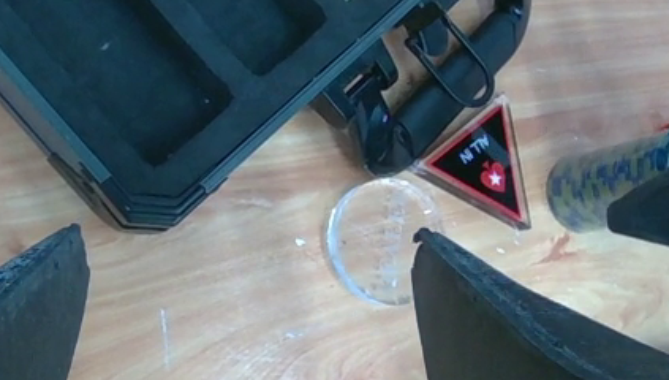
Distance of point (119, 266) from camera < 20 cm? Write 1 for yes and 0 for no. 0
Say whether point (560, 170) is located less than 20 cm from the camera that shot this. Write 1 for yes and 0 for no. 0
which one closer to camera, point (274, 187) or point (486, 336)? Point (486, 336)
